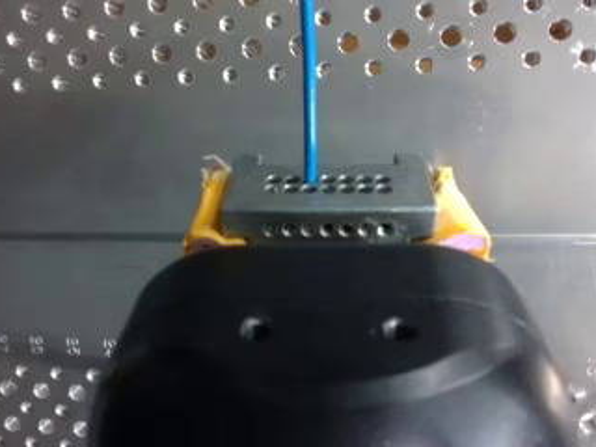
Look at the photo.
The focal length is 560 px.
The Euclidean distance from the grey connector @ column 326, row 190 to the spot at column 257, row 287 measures 4 centimetres.
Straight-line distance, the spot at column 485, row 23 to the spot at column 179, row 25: 12 centimetres.
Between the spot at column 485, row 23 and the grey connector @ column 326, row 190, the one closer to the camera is the grey connector @ column 326, row 190.
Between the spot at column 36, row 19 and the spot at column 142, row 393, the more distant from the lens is the spot at column 36, row 19.
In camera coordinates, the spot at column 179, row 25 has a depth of 24 centimetres.
